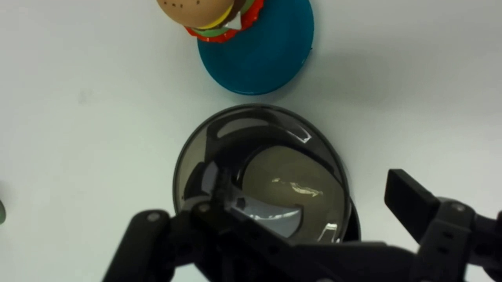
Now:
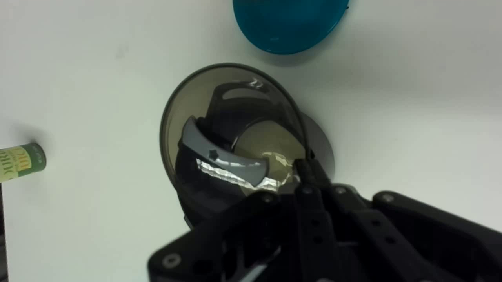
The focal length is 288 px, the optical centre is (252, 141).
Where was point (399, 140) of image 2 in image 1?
[373, 173]
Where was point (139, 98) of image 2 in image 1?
[106, 143]
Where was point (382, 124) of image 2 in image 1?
[355, 159]
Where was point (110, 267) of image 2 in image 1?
out of view
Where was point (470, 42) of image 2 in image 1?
[429, 78]
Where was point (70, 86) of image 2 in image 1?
[29, 134]
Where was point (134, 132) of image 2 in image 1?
[102, 178]
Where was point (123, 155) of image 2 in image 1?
[92, 203]
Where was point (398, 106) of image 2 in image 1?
[369, 141]
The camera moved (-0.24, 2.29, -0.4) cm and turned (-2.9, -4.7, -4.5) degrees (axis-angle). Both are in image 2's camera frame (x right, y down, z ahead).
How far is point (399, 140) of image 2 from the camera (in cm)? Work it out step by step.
Match in image 1: (373, 173)
Lens distortion: small
Corrected for the turn = (373, 173) rotated by (2.9, 4.7, 4.5) degrees = (399, 170)
Parallax in y = 170 − 140 = 30 px
Pixels from centre = 170 − 141 = 29 px
Depth = (focal length × move down − pixels from centre × move ahead) ÷ parallax = (288 × 2.29 − 29 × (-0.4)) ÷ 30 = (659.52 − (-11.6)) ÷ 30 = 671.12 ÷ 30 = 22.4 cm
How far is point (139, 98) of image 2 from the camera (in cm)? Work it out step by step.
Match in image 1: (106, 143)
Lens distortion: small
Corrected for the turn = (106, 143) rotated by (2.9, 4.7, 4.5) degrees = (135, 118)
Parallax in y = 118 − 98 = 20 px
Pixels from centre = 118 − 141 = -23 px
Depth = (focal length × move down − pixels from centre × move ahead) ÷ parallax = (288 × 2.29 − (-23) × (-0.4)) ÷ 20 = (659.52 − 9.2) ÷ 20 = 650.32 ÷ 20 = 32.5 cm
